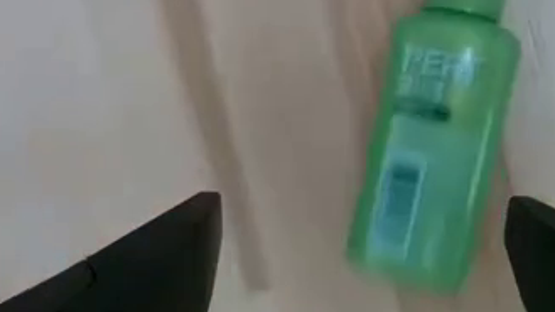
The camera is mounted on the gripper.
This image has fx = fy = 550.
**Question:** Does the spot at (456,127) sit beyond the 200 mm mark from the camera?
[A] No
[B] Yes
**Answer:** [A]

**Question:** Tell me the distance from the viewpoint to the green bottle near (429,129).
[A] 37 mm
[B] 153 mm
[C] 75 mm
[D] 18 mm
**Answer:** [B]

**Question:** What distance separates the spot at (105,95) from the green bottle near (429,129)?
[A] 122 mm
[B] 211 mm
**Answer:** [A]

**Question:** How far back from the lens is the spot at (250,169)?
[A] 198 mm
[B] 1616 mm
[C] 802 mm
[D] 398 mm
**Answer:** [A]

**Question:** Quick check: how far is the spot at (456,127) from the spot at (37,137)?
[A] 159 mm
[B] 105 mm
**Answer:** [A]

